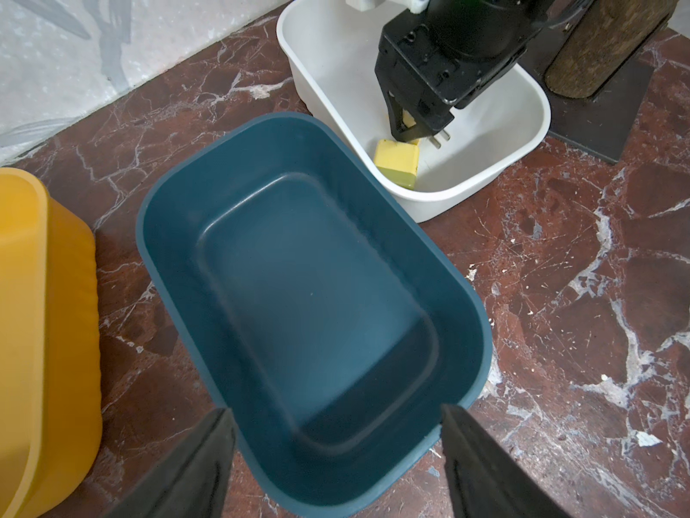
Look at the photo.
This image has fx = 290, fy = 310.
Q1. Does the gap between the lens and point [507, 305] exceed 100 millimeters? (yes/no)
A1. Yes.

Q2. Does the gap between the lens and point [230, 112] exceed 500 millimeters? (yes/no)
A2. No.

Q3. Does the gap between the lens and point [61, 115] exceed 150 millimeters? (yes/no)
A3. Yes.

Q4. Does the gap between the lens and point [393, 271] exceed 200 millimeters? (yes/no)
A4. Yes.

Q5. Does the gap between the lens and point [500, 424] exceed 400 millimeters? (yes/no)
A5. No.

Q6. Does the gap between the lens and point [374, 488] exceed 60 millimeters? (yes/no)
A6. Yes.

